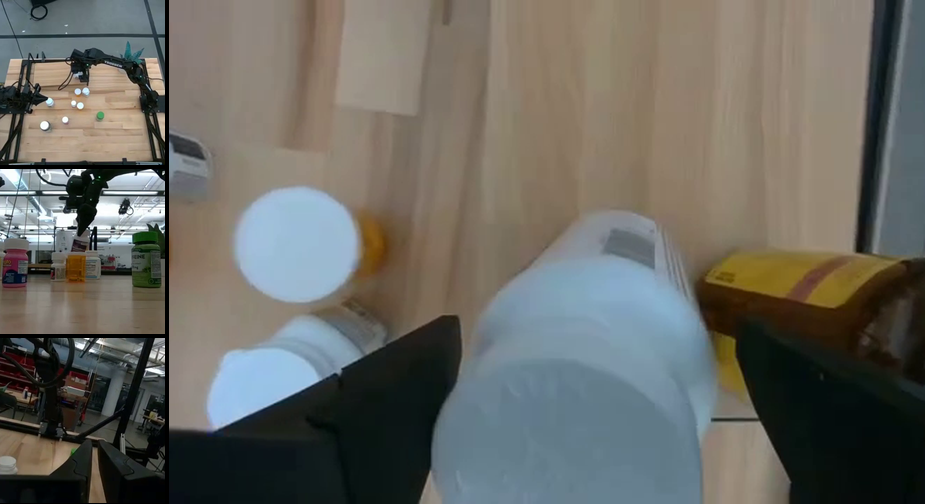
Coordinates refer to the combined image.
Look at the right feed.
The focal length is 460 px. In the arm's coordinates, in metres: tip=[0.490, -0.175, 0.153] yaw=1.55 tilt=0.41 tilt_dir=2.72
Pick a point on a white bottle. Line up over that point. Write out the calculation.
White bottle: at (585, 378)
Going straight down, the gripper lands at: (605, 333)
Error right in the picture ≈ -0.014 m
Error up in the picture ≈ -0.001 m
Picture right, in the arm's axes = (cos(yaw), sin(yaw)) = (cos(1.55), sin(1.55)) = (0.021, 1.000)
Picture up, in the arm's axes = (-sin(yaw), cos(yaw)) = (-1.000, 0.021)
Move = error right × picture right + error up × picture up = -0.014 × (0.021, 1.000) + (-0.001) × (-1.000, 0.021) = (0.001, -0.014) m
New position = tip + move = (0.490, -0.175) + (0.001, -0.014) = (0.491, -0.189) m
Length of the move = √(0.001² + (-0.014)²) = 0.014 m
Already lined up (within 0.02 m)? 0.014 < 0.02, so yes
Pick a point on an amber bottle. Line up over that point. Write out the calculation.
Amber bottle: at (843, 302)
Going straight down, the gripper lands at: (605, 333)
Error right in the picture ≈ 0.078 m
Error up in the picture ≈ 0.005 m
Picture right, in the arm's axes = (cos(yaw), sin(yaw)) = (cos(1.55), sin(1.55)) = (0.021, 1.000)
Picture up, in the arm's axes = (-sin(yaw), cos(yaw)) = (-1.000, 0.021)
Move = error right × picture right + error up × picture up = 0.078 × (0.021, 1.000) + 0.005 × (-1.000, 0.021) = (-0.003, 0.078) m
New position = tip + move = (0.490, -0.175) + (-0.003, 0.078) = (0.487, -0.097) m
Length of the move = √((-0.003)² + 0.078²) = 0.078 m
Already lined up (within 0.02 m)? 0.078 ≥ 0.02, so no
